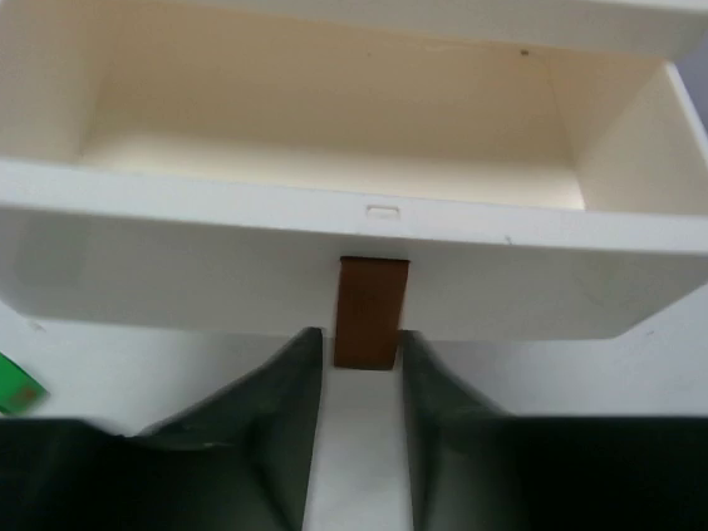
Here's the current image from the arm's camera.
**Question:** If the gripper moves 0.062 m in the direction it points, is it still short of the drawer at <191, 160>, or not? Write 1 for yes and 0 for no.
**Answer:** 1

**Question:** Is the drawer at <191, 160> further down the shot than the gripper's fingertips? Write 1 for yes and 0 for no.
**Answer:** 0.

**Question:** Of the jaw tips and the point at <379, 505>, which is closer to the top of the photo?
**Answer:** The jaw tips.

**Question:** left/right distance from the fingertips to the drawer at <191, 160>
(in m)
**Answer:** Left by 0.075 m.

